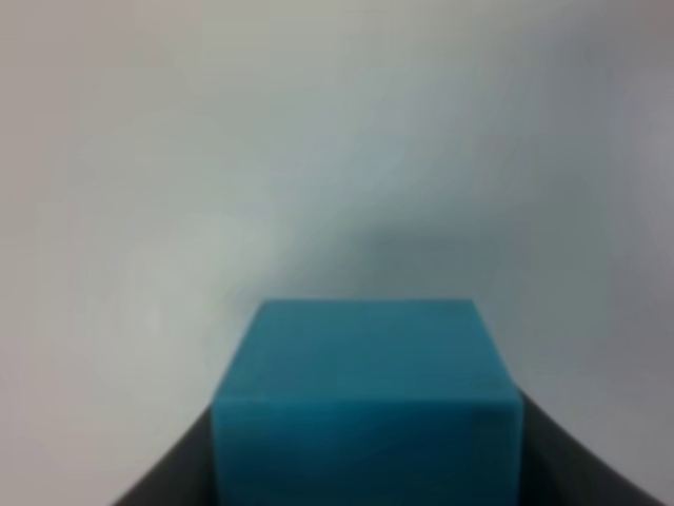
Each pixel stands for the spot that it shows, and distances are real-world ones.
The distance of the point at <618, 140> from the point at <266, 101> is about 3 in.
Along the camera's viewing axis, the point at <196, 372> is 7 in out.
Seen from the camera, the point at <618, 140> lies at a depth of 6 in.
